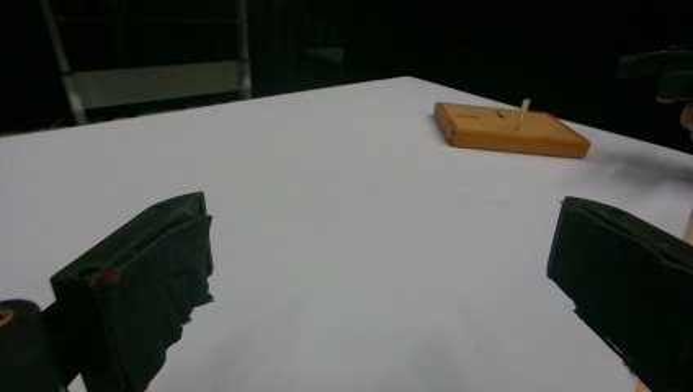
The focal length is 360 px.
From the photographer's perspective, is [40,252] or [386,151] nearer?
[40,252]

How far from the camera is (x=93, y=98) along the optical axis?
4.931ft

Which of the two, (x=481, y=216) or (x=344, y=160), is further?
(x=344, y=160)

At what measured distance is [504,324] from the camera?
19.7 cm

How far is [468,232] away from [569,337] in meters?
0.097

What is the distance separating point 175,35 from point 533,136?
1.769 metres

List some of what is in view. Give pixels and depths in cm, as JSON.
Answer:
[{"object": "board", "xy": [509, 128], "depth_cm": 43.5}]

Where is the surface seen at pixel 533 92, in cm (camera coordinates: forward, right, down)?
(69.1, 37.1, -20.3)

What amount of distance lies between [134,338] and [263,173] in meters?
0.272

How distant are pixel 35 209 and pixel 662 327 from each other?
33.3 cm

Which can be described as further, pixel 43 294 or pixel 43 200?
pixel 43 200

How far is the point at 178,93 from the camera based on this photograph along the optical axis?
161.2cm

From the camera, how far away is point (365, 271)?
0.224m

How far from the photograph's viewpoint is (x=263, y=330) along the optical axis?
0.589 feet

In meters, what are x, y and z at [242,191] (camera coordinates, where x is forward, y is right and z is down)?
(0.294, -0.085, -0.003)

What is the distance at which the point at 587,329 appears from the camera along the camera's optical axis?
199mm

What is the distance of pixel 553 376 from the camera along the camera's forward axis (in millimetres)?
171

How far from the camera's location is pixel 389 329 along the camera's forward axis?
187mm
